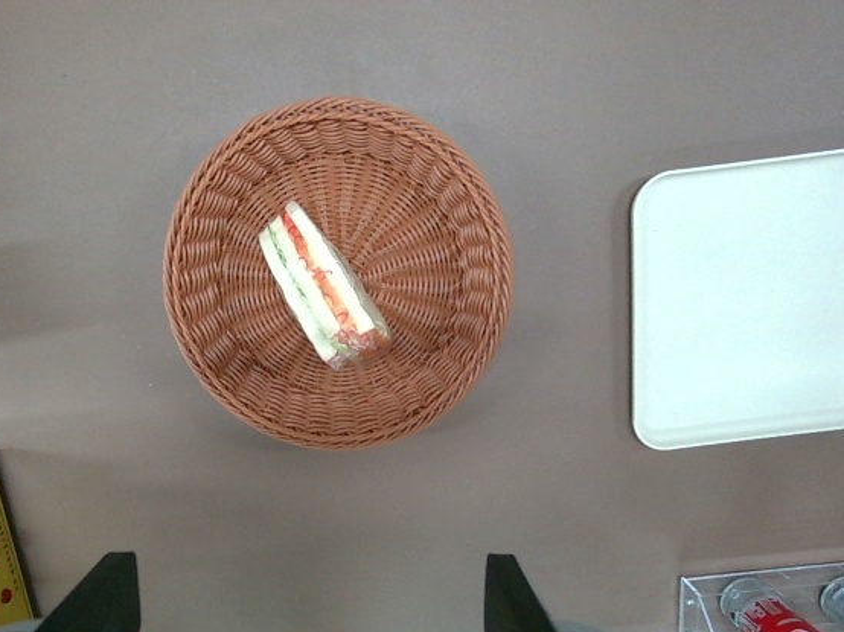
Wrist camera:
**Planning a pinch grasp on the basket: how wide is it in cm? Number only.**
29.1

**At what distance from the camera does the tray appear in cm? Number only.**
55.5

